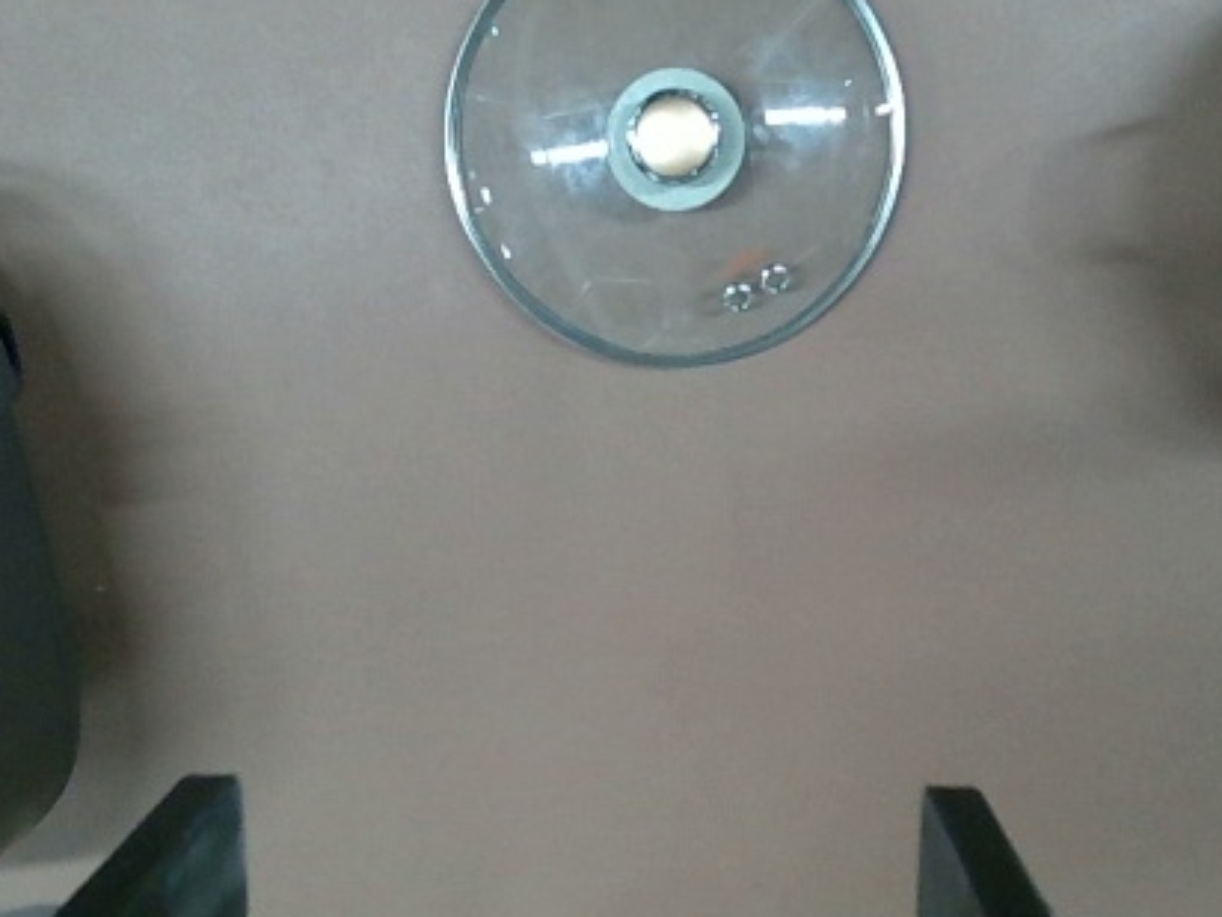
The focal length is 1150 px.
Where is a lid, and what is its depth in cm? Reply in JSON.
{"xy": [677, 96], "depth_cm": 57.6}
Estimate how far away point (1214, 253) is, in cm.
61.2
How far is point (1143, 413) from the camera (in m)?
0.628
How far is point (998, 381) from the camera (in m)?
0.626
